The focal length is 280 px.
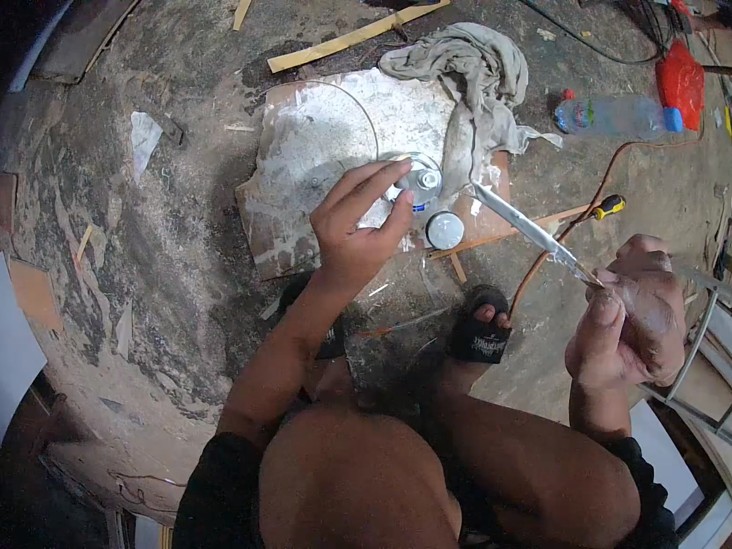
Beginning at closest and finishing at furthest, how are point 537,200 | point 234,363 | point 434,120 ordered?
point 434,120 → point 537,200 → point 234,363

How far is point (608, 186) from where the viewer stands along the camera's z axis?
1.325 ft

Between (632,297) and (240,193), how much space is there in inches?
17.25

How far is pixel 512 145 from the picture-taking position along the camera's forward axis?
0.34m

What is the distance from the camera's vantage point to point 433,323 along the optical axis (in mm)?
484

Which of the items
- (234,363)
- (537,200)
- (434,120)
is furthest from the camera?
(234,363)

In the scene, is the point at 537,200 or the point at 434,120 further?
the point at 537,200

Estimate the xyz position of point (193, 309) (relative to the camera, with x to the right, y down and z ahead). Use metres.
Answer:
(-0.305, 0.059, 0.425)

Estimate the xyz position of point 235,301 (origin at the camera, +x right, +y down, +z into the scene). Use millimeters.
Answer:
(-221, 44, 438)

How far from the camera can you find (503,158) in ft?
1.23

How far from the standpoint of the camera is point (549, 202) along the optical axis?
0.41 metres

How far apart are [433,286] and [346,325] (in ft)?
0.52

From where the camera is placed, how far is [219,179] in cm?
36.4

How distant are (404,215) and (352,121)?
0.19 meters

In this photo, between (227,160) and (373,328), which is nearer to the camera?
(227,160)

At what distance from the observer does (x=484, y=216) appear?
16.20 inches

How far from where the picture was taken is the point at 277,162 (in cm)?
35.9

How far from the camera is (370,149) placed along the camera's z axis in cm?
36.2

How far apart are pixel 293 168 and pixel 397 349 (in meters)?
0.35

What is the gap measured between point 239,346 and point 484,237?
1.532 feet

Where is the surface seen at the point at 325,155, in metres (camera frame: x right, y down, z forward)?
(-0.058, -0.164, 0.361)

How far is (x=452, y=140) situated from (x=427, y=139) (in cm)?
3.8
